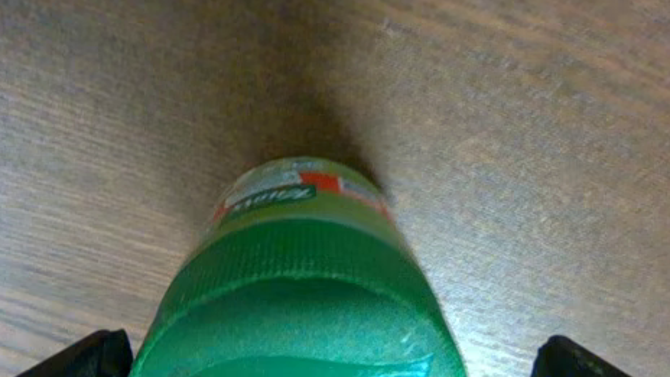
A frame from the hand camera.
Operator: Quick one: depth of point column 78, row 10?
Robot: About 142 millimeters from the camera.
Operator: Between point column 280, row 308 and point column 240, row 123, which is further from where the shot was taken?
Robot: point column 240, row 123
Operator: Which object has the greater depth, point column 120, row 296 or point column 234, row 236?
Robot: Point column 120, row 296.
